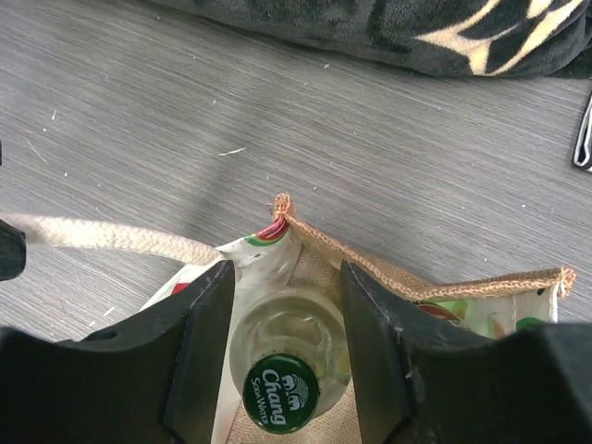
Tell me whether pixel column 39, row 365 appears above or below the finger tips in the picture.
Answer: In the picture, pixel column 39, row 365 is below the finger tips.
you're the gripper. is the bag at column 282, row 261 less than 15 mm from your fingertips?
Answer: nope
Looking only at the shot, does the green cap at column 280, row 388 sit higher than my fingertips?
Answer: Nope.
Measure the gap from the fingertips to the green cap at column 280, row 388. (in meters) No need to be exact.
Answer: 0.05 m in a straight line.
